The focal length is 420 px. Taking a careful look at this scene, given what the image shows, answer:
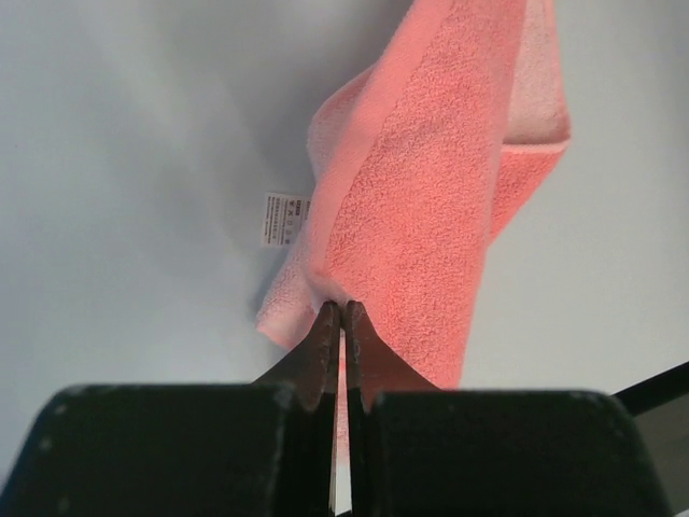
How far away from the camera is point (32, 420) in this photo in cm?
23.2

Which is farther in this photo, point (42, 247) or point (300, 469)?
point (42, 247)

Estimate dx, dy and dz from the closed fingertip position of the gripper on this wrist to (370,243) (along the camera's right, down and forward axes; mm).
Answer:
(13, -22, 40)

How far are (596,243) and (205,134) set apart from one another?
0.24 metres

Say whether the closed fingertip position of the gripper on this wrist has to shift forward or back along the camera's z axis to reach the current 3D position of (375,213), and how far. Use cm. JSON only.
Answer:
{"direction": "forward", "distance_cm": 3.8}

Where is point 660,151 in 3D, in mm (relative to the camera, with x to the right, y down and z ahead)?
(188, -61, 254)

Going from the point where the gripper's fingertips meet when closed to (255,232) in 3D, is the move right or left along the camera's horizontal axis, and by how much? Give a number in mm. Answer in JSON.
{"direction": "left", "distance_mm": 46}

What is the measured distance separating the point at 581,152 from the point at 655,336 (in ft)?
0.50

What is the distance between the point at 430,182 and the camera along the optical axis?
191 mm

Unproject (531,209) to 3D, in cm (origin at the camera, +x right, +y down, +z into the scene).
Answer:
(10.8, -2.6, 24.8)

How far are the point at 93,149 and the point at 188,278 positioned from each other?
7.6 centimetres

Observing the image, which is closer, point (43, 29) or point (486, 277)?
point (43, 29)

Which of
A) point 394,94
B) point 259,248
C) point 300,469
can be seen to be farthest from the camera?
point 259,248

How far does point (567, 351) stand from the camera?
0.28m

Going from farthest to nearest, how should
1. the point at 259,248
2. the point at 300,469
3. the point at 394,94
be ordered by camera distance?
the point at 259,248, the point at 394,94, the point at 300,469

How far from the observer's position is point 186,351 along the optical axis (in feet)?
0.78

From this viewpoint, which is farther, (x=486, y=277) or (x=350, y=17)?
(x=486, y=277)

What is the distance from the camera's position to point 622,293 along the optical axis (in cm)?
27.9

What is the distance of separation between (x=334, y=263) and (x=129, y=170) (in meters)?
0.11

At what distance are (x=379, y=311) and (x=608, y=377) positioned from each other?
0.21 m

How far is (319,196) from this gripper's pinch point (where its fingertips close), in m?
0.05

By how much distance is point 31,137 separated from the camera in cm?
19.5

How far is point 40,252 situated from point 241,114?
0.398ft

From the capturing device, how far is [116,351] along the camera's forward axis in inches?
9.07

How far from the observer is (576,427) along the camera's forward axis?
0.03 metres

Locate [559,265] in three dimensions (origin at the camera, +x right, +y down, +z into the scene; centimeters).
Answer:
(13.2, 0.7, 26.3)

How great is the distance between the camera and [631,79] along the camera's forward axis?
23.7 cm
